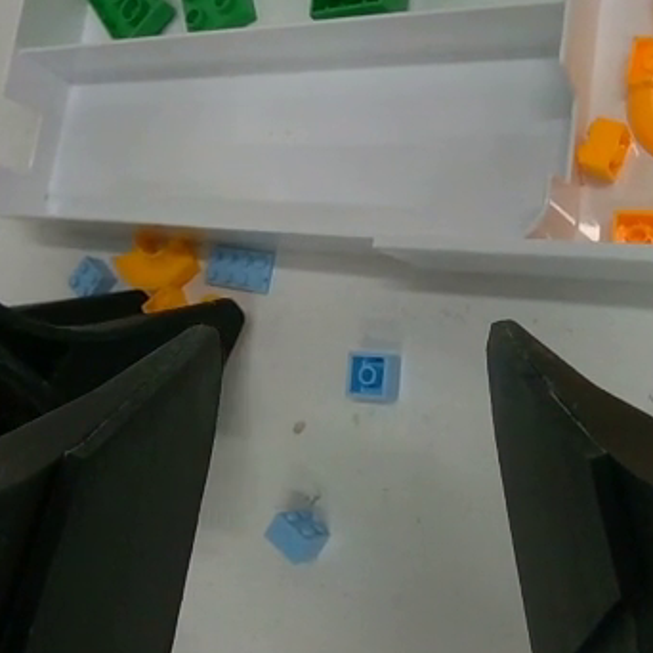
If the light blue brick at pixel column 94, row 279 were picked up and set down at the blue cube at pixel column 296, row 533, it would have traveled across the image to the right.
The way the blue cube at pixel column 296, row 533 must go, vertically in the frame, to land at the light blue brick at pixel column 94, row 279 is up.
